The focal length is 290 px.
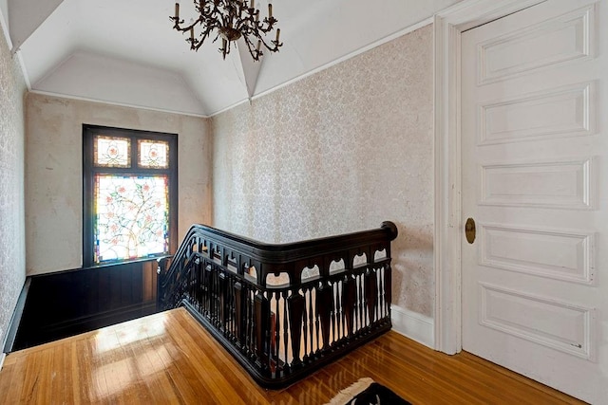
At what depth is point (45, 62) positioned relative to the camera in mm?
3328

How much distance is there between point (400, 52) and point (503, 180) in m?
1.19

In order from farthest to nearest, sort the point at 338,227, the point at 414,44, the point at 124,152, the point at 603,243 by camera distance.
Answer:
the point at 124,152, the point at 338,227, the point at 414,44, the point at 603,243

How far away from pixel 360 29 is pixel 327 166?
1.19 m

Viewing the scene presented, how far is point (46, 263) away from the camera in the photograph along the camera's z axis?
385cm

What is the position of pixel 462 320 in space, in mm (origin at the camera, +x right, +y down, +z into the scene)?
(1084, 807, 2020)

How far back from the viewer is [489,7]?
5.76 ft

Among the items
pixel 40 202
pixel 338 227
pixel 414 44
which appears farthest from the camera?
pixel 40 202

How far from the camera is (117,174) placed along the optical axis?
441 cm

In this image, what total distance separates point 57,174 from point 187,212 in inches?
70.4

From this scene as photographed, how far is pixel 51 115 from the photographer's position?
3.85 m

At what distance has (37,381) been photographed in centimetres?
174

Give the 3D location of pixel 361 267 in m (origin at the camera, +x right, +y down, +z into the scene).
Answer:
(0.40, 0.46, 2.07)

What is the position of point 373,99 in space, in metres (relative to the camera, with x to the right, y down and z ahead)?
(0.57, -0.85, 2.42)

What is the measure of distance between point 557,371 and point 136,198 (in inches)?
200

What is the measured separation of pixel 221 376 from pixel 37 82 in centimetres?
423

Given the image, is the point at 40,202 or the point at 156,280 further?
the point at 156,280

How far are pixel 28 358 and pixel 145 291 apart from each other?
111 inches

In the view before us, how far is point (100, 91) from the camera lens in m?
4.14

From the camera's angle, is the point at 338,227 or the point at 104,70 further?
the point at 104,70

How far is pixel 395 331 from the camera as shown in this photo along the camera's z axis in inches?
89.3

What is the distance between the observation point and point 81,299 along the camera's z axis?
417cm

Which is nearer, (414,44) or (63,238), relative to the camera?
(414,44)
